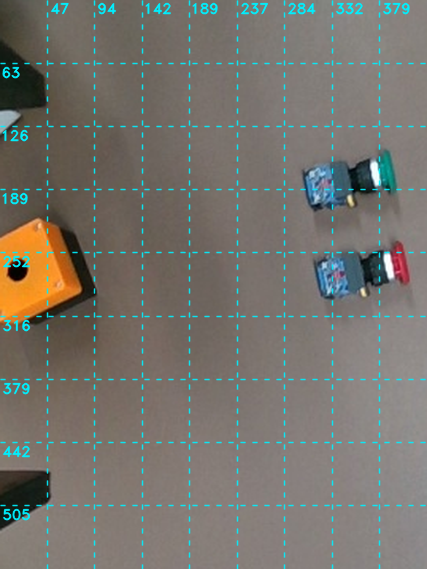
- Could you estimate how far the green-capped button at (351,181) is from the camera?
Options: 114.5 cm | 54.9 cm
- 54.9 cm
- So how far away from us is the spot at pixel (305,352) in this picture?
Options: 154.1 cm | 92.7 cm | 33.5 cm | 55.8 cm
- 55.8 cm
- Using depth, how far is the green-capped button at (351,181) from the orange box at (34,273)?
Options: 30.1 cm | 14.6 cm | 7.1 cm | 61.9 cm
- 30.1 cm
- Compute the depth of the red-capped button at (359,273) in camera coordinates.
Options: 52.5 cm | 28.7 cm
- 52.5 cm
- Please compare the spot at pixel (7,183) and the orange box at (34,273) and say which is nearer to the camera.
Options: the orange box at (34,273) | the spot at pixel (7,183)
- the orange box at (34,273)
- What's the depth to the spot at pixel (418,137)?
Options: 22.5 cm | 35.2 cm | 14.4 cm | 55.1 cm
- 55.1 cm
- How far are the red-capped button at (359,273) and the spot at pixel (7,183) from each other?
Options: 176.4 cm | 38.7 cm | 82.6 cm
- 38.7 cm
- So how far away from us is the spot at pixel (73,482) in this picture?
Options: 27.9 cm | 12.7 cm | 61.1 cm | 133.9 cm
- 61.1 cm
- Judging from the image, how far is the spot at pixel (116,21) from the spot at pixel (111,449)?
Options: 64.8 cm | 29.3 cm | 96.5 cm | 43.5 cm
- 43.5 cm
